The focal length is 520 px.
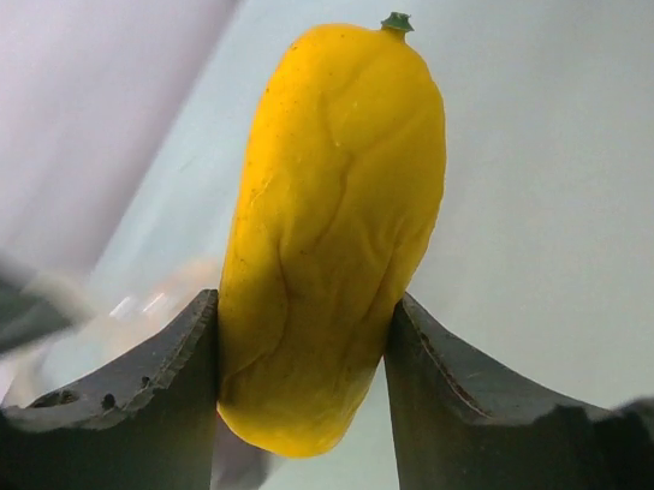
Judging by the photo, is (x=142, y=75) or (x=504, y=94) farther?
(x=142, y=75)

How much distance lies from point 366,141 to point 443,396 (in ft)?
0.165

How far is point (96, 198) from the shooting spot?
785 millimetres

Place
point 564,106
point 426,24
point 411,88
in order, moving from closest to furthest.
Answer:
point 411,88 → point 564,106 → point 426,24

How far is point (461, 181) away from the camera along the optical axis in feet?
1.598

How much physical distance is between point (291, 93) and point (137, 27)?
2.506ft

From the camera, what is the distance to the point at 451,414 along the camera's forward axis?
7.6 centimetres

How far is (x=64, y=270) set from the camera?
780 millimetres

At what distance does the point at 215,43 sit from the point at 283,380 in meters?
0.830

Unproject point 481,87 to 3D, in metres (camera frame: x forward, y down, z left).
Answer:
(0.515, -0.157, -0.153)

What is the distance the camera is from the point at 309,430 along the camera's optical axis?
13.5 cm

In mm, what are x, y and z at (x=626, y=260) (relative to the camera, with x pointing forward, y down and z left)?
(385, 11, -219)

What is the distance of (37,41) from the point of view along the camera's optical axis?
0.665 metres

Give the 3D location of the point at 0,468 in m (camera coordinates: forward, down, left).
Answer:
(0.041, 0.018, 0.027)

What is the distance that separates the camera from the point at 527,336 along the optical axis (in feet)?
1.322

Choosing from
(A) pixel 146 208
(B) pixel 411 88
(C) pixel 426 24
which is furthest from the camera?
(A) pixel 146 208

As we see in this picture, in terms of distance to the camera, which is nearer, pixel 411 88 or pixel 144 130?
pixel 411 88

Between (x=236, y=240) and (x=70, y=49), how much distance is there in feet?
2.369

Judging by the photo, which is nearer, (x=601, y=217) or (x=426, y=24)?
(x=601, y=217)

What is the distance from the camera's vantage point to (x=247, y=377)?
12.5 cm

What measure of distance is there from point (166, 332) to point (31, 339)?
0.875ft

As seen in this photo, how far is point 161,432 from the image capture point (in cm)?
7.5

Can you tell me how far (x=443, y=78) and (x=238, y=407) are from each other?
19.39 inches
